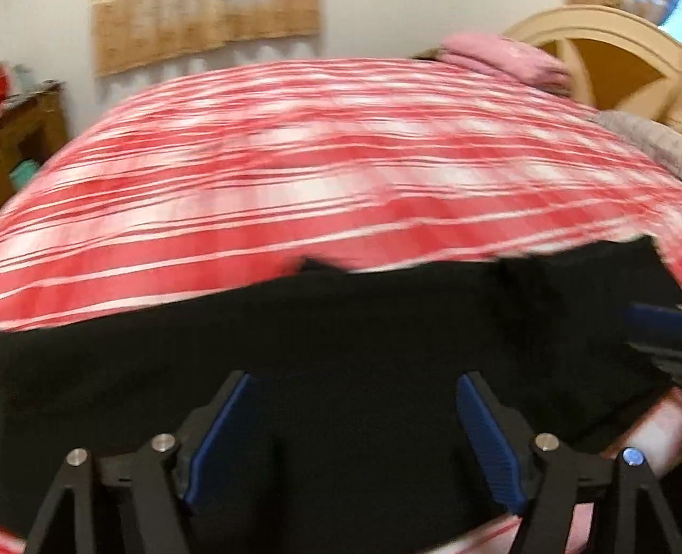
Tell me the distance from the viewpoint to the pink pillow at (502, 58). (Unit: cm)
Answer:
103.4 cm
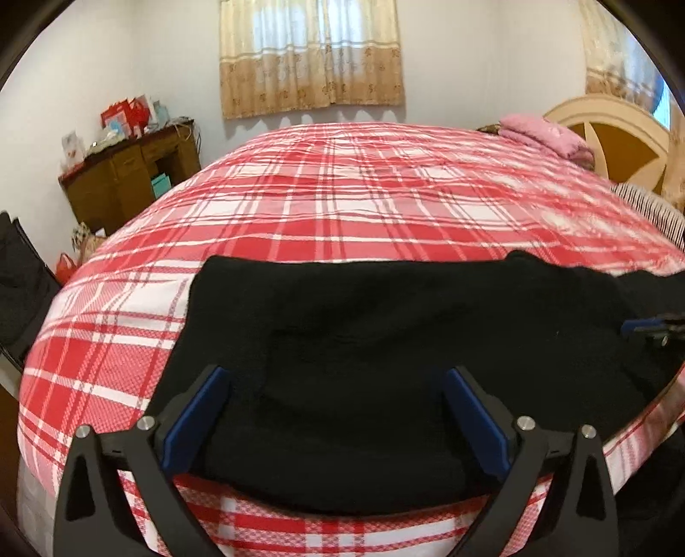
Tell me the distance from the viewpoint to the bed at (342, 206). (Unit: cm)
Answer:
29.1 cm
